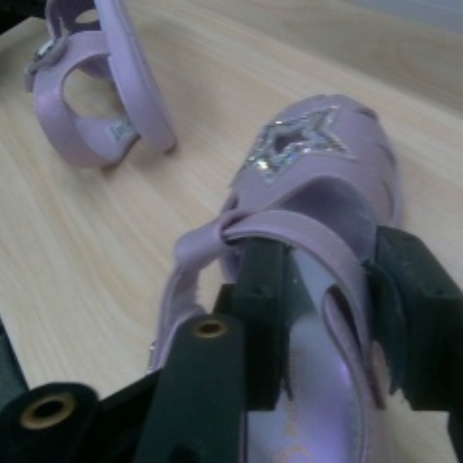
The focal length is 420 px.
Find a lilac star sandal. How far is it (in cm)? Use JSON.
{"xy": [93, 47], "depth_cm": 21.4}
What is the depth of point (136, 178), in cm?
23.9
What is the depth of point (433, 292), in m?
0.07
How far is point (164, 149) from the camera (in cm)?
23.4
